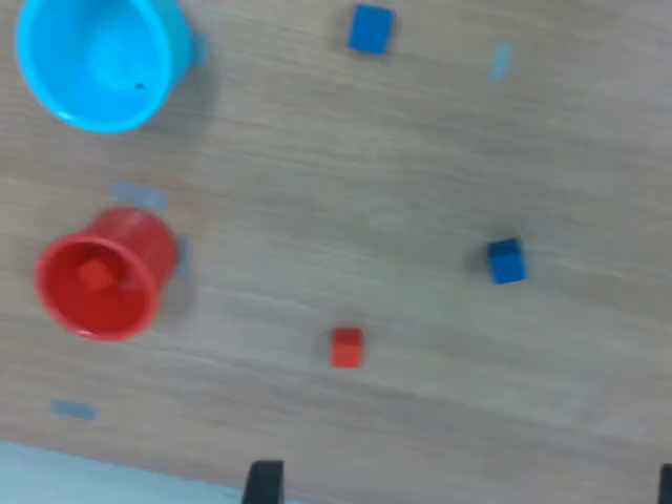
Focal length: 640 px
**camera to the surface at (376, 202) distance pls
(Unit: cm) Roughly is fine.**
51 centimetres

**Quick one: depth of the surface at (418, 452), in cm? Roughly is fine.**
63 centimetres

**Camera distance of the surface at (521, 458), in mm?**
625 millimetres

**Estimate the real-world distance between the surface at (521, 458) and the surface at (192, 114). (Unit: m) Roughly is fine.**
0.44 metres

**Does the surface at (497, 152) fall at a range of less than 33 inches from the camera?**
yes

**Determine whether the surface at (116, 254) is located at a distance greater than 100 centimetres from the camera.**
no

